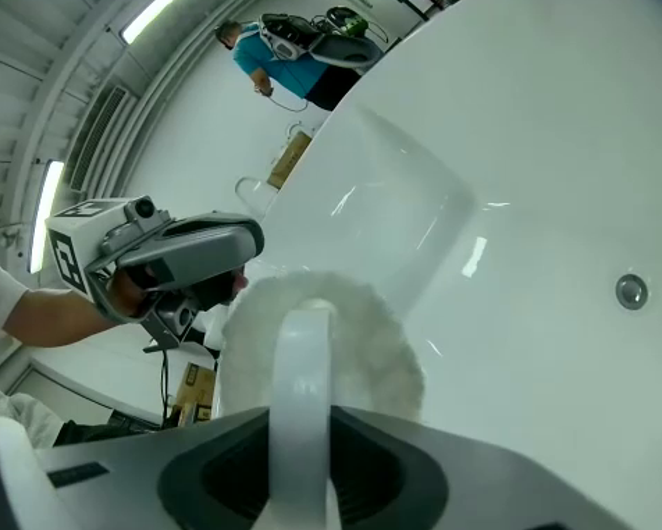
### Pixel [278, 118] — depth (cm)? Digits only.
252.8

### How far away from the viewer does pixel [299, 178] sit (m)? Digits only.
0.630

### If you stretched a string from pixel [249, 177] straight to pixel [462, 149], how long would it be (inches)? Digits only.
100.2

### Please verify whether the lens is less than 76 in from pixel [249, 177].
no

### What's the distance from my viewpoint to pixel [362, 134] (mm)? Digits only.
624

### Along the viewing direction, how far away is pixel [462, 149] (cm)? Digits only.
48.6

